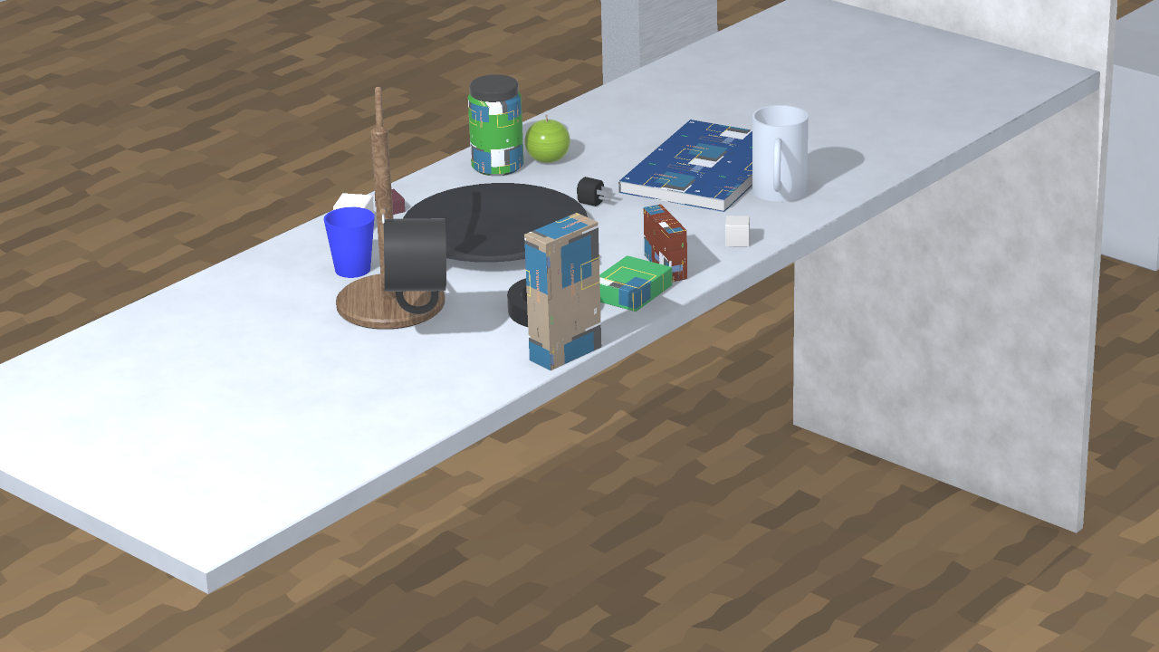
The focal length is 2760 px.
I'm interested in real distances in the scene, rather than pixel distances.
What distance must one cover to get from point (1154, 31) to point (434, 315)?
2.39m

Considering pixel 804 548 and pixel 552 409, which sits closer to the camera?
pixel 804 548

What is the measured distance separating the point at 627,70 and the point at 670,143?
1232 millimetres

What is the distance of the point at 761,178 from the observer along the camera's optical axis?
3.79 m

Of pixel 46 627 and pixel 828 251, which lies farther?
pixel 828 251

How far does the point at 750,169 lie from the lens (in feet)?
12.61

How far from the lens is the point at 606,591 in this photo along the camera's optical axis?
4.42 m

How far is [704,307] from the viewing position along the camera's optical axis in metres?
3.56

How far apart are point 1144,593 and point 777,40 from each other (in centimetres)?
105.1

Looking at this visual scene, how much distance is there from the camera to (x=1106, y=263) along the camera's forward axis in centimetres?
543.0

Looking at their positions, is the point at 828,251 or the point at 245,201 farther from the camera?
the point at 245,201

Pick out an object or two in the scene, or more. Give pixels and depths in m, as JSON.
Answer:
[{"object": "cup", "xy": [350, 240], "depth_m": 3.584}, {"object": "box", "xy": [665, 241], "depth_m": 3.561}]

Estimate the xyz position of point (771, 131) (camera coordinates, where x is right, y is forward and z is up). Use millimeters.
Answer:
(261, 3746, 264)

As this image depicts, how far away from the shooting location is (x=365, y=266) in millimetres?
3617

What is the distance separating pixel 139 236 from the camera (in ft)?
18.57

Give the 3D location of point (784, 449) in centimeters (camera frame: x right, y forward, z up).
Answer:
(35.7, 481.3, -21.5)

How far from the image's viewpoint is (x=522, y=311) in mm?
3473

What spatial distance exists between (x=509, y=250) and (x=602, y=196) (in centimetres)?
18.9
